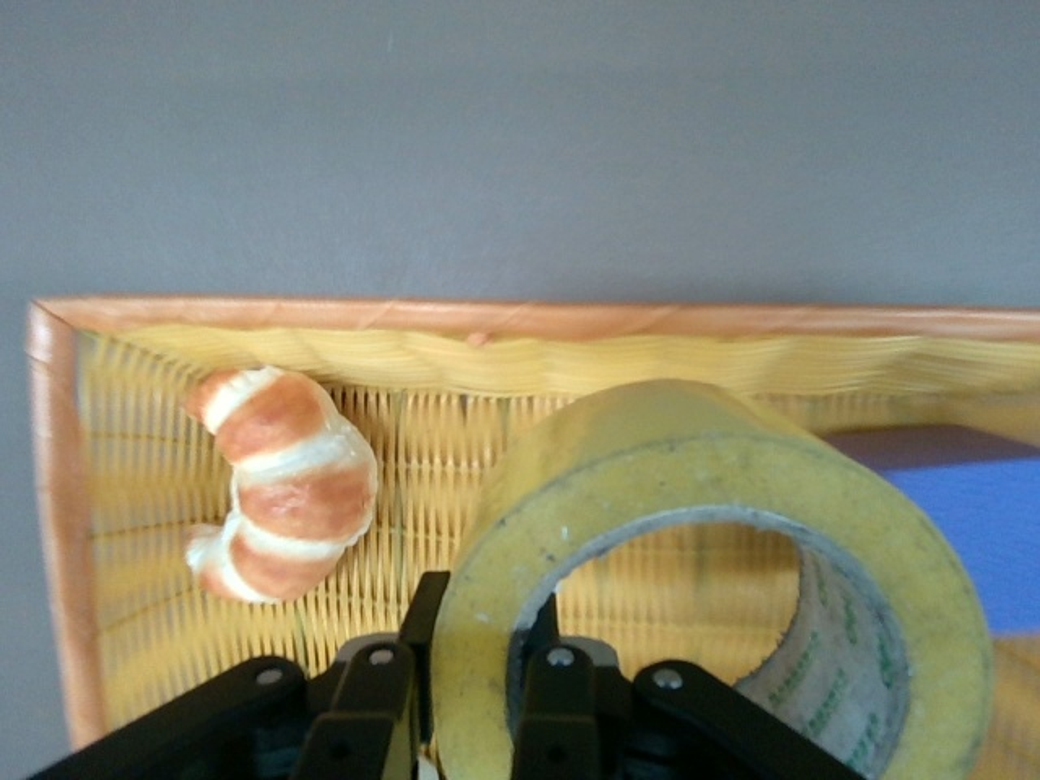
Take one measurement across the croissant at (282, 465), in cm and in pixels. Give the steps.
Physical size ≈ 9.2 cm
Edges: (280, 602), (285, 371)
Apparent size = √((285 - 280)² + (602 - 371)²) = 231 px
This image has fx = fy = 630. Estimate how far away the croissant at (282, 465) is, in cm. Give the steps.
Distance from the camera = focal length × physical size / apparent size = 630 × 9.2 / 231 = 25.1 cm
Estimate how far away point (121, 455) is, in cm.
24.7
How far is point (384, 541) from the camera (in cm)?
28.5
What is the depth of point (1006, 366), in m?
0.220
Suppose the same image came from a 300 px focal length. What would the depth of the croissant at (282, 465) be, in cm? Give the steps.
Distance from the camera = focal length × physical size / apparent size = 300 × 9.2 / 231 = 11.9 cm
